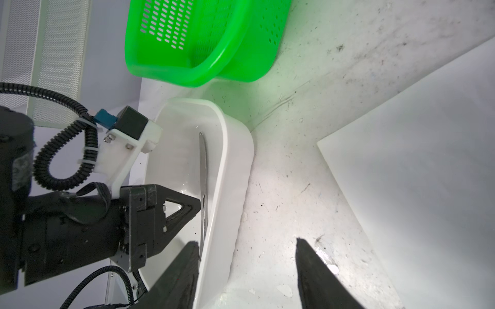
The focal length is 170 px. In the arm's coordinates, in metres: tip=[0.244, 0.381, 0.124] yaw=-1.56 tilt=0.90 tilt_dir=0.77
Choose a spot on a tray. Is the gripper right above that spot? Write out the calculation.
Tray: pixel (230, 160)
Going straight down, the gripper lands at: (311, 215)
Gap right in the image ≈ -0.053 m
Gap up in the image ≈ 0.052 m
Image right, in the arm's axes = (cos(yaw), sin(yaw)) = (cos(-1.56), sin(-1.56)) = (0.011, -1.000)
Image up, in the arm's axes = (-sin(yaw), cos(yaw)) = (1.000, 0.011)
Move = gap right × image right + gap up × image up = -0.053 × (0.011, -1.000) + 0.052 × (1.000, 0.011) = (0.051, 0.054) m
Target = tip + move = (0.244, 0.381) + (0.051, 0.054) = (0.295, 0.435) m
Length of the move = √(0.051² + 0.054²) = 0.074 m
Lined up (within 0.02 m)? 0.074 ≥ 0.02, so no
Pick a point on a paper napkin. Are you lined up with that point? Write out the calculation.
Paper napkin: pixel (415, 160)
Going straight down, the gripper lands at: (311, 215)
Gap right in the image ≈ 0.080 m
Gap up in the image ≈ 0.047 m
Image right, in the arm's axes = (cos(yaw), sin(yaw)) = (cos(-1.56), sin(-1.56)) = (0.011, -1.000)
Image up, in the arm's axes = (-sin(yaw), cos(yaw)) = (1.000, 0.011)
Move = gap right × image right + gap up × image up = 0.080 × (0.011, -1.000) + 0.047 × (1.000, 0.011) = (0.048, -0.079) m
Target = tip + move = (0.244, 0.381) + (0.048, -0.079) = (0.292, 0.302) m
Length of the move = √(0.048² + (-0.079)²) = 0.092 m
Lined up (within 0.02 m)? 0.092 ≥ 0.02, so no
